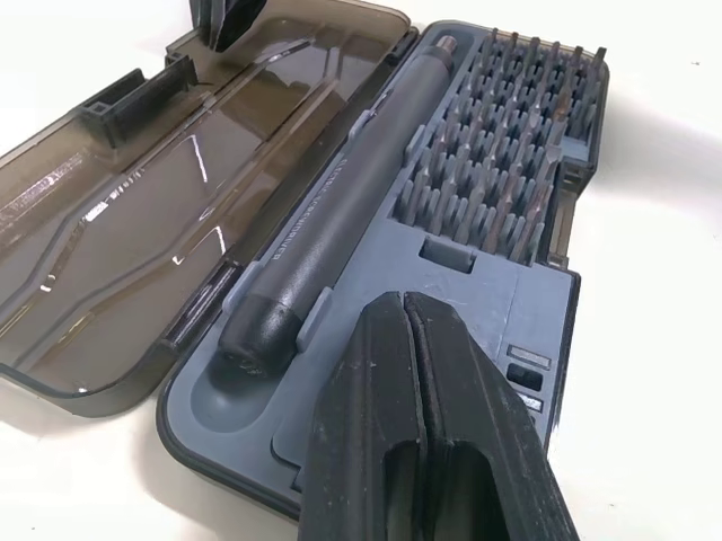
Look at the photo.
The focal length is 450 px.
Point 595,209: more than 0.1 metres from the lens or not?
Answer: yep
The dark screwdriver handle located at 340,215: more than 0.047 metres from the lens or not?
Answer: yep
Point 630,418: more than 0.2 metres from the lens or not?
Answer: nope
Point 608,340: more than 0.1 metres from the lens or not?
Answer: yep
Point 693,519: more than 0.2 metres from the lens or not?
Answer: nope
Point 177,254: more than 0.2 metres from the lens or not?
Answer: nope
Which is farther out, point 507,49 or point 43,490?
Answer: point 507,49
